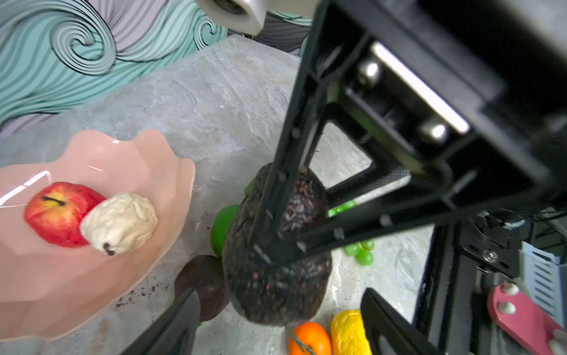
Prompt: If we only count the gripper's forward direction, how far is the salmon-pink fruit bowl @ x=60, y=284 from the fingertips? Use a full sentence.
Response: The approach-axis offset between the TCP and the salmon-pink fruit bowl @ x=60, y=284 is 9.5 centimetres.

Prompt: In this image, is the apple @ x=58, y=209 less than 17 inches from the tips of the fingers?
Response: Yes

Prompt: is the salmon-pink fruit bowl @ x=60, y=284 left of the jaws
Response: Yes

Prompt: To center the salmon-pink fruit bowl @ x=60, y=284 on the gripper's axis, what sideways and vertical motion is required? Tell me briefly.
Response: You'd move 24.7 centimetres to the left and 10.9 centimetres down.

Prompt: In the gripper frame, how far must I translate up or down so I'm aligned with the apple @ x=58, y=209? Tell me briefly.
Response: It's 3.3 centimetres down.

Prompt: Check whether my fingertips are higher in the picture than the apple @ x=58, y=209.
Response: No.

